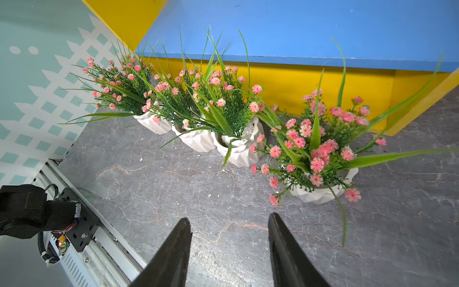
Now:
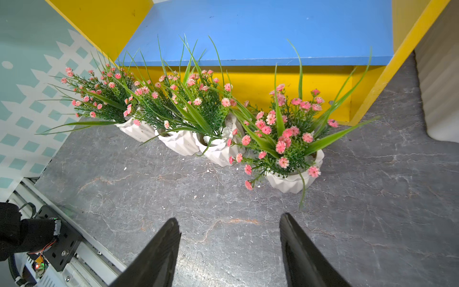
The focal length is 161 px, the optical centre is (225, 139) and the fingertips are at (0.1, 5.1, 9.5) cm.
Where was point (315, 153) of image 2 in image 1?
[349, 168]
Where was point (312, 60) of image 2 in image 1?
[356, 61]
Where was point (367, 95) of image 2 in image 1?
[417, 104]
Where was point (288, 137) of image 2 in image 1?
[326, 154]
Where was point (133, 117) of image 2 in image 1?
[152, 111]
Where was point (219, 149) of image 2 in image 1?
[238, 151]
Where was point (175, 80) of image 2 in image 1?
[198, 77]
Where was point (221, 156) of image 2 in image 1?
[240, 158]
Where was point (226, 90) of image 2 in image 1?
[254, 92]
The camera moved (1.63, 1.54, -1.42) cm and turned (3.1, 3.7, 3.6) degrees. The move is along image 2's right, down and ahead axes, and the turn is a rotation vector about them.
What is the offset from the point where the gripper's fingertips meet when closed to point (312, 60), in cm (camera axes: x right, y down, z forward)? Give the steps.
Match in image 1: (356, 61)
Lens distortion: small
Corrected for the turn = (356, 61) rotated by (-3.1, -3.7, -3.6) degrees = (332, 68)
Shift in x = 332 - 312 = 20 px
Pixels from centre = 332 - 225 = 107 px
Depth = (focal length * move right - pixels from centre * move ahead) / shift = (161 * 1.63 - 107 * (-1.42)) / 20 = (262.43 - (-151.94)) / 20 = 414.37 / 20 = 20.7 cm
Right of the camera ~ 11.3 cm
Down from the camera ~ -9.5 cm
From the fingertips = (right, down, depth) - fingertips = (11.3, -9.5, 20.7) - (0.1, 5.1, 9.5) = (11.2, -14.6, 11.2) cm
Between the fingers? no
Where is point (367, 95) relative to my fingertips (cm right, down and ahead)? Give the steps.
Match in image 1: (417, 104)
Lens distortion: small
Corrected for the turn = (417, 104) rotated by (-3.1, -3.7, -3.6) degrees = (390, 104)
Shift in x = 390 - 367 = 23 px
Pixels from centre = 390 - 225 = 165 px
Depth = (focal length * move right - pixels from centre * move ahead) / shift = (161 * 1.63 - 165 * (-1.42)) / 23 = (262.43 - (-234.3)) / 23 = 496.73 / 23 = 21.6 cm
Right of the camera ~ 19.1 cm
Down from the camera ~ -5.5 cm
From the fingertips = (right, down, depth) - fingertips = (19.1, -5.5, 21.6) - (0.1, 5.1, 9.5) = (19.0, -10.6, 12.1) cm
Between the fingers? no
